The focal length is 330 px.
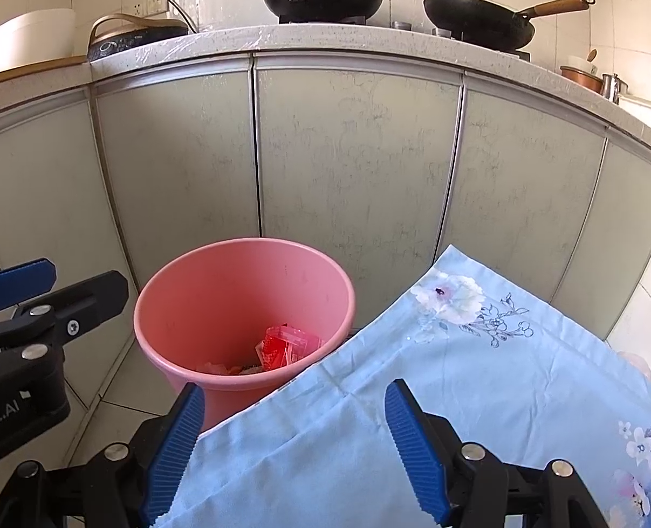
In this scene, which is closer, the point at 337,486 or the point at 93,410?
the point at 337,486

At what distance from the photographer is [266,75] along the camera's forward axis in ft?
1.804

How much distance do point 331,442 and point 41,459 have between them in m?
0.695

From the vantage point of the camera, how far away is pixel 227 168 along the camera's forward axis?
2.161 ft

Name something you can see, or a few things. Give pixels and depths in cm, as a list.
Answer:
- bucket (240, 290): 44.1 cm

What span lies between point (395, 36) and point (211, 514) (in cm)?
68.7

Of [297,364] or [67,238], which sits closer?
[297,364]

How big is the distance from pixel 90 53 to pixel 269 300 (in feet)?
2.496

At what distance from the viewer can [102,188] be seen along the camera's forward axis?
0.655 meters

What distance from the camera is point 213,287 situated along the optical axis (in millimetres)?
437

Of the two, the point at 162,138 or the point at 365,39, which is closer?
the point at 365,39

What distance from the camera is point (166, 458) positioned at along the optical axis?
0.219 feet

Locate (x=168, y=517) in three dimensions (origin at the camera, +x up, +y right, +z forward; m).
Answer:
(-0.161, -0.099, 0.148)

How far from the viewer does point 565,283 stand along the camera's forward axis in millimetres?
761

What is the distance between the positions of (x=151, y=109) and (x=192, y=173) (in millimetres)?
176

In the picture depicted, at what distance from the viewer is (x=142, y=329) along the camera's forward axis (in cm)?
28.4

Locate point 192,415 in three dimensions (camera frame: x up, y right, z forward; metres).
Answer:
(-0.047, -0.042, 0.090)

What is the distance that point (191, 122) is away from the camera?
597 millimetres
